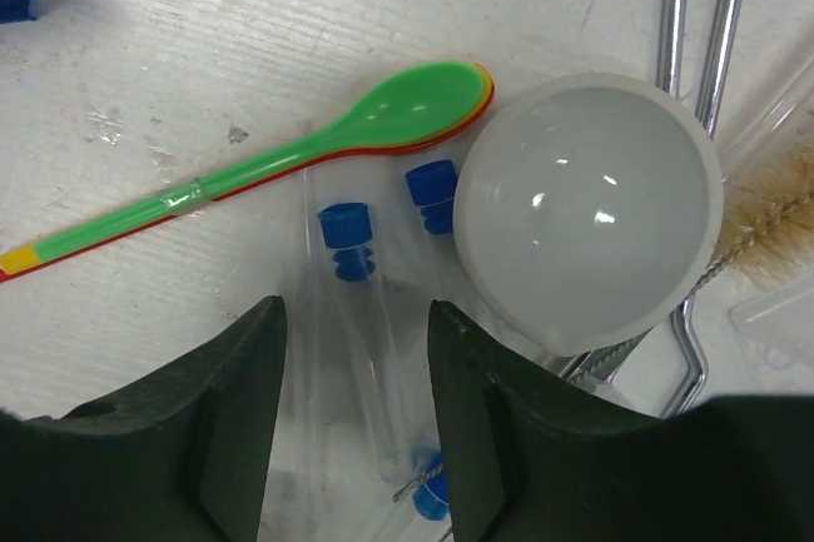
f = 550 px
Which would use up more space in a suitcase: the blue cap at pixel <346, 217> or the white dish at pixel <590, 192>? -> the white dish
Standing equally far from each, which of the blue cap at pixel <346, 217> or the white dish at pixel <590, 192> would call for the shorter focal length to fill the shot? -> the white dish
